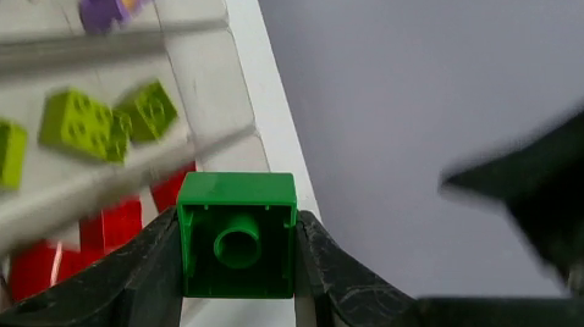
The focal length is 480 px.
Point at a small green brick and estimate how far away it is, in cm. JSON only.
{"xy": [75, 123], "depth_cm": 26.0}
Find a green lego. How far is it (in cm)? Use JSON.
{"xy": [237, 216], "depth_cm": 13.0}
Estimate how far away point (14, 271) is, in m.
0.240
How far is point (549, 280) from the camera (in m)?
0.553
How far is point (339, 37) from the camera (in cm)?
56.0
